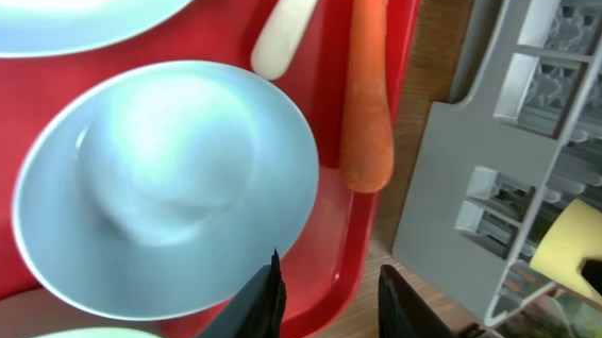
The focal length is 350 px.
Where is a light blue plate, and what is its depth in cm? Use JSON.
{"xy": [166, 189], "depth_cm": 18.1}
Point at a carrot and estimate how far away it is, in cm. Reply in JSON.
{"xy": [367, 145], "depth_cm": 21.8}
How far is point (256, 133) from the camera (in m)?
0.192
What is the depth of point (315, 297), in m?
0.293
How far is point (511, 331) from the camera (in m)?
2.216
